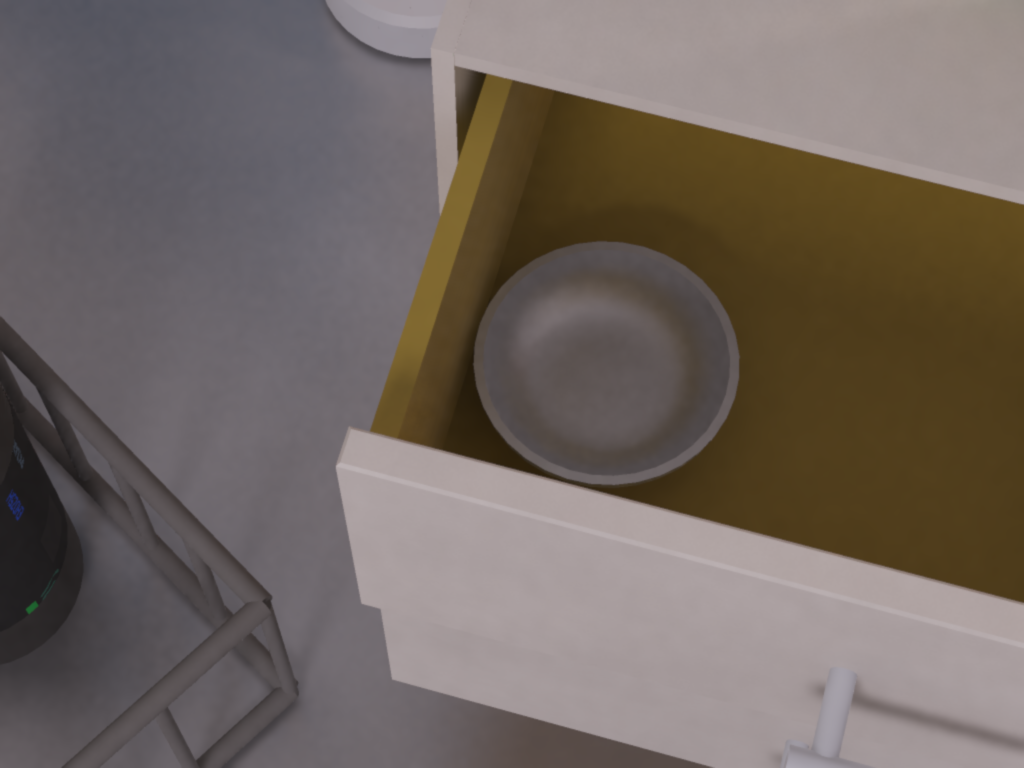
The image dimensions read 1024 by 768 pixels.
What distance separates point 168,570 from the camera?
3.250 ft

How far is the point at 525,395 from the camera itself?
2.403 feet

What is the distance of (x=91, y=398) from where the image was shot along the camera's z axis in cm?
103.4

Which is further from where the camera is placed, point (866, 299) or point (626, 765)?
point (626, 765)

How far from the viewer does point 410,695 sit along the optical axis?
979 mm

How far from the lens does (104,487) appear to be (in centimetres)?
100.5

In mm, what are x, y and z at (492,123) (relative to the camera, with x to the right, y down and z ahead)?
(-6, -77, 667)

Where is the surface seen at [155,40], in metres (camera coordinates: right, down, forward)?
(-0.175, -0.169, 1.109)

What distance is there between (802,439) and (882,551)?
0.045 meters

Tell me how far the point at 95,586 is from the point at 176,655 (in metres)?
0.049

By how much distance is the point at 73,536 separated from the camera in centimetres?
98.2

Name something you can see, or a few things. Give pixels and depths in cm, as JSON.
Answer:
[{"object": "bowl", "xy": [606, 364], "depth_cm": 73.8}]

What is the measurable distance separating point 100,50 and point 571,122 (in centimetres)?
40.3

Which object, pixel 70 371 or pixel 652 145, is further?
pixel 70 371

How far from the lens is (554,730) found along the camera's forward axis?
0.974m

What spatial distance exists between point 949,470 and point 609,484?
0.376 feet

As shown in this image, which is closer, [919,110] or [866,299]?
[919,110]

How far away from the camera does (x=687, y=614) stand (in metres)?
0.632
